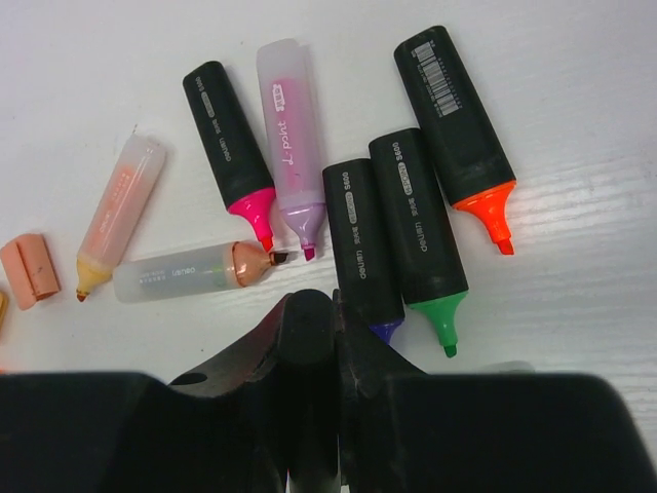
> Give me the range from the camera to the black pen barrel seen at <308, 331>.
10.1 centimetres
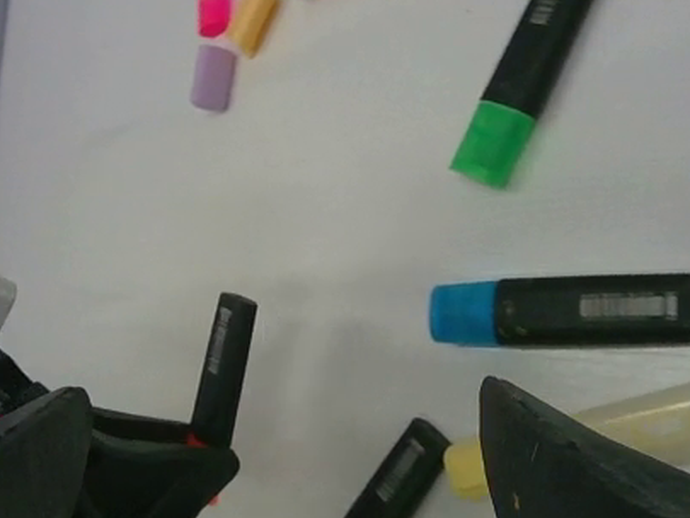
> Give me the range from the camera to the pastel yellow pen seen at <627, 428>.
23.3 centimetres
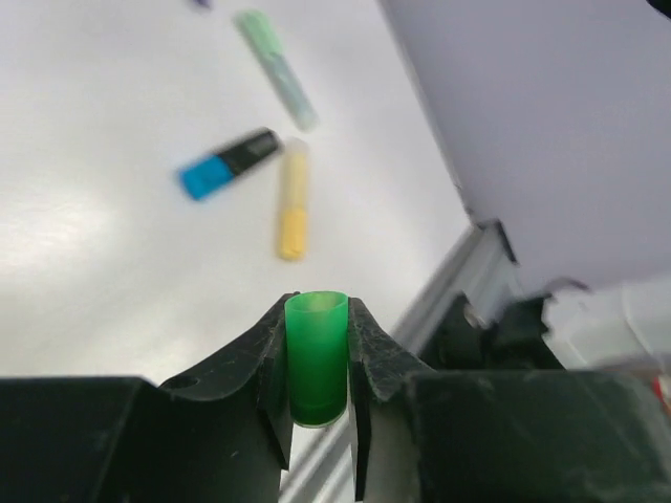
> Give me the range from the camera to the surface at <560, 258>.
68.4 centimetres
